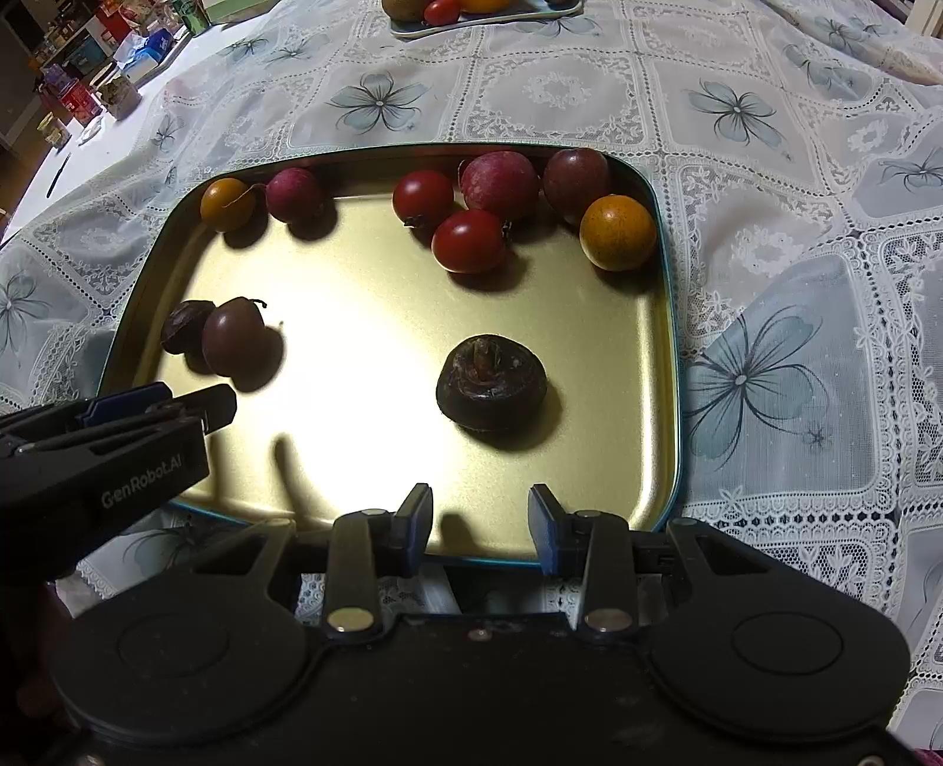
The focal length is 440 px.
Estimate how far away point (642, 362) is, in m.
0.196
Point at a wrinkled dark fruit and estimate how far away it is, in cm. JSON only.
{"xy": [493, 381], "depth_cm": 17.2}
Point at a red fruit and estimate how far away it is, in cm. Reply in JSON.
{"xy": [499, 182], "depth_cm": 20.6}
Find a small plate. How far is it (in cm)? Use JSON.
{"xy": [518, 14], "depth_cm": 29.7}
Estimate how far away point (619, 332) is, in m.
0.203
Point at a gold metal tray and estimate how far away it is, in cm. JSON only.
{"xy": [345, 426], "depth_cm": 20.4}
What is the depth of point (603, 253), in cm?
19.6
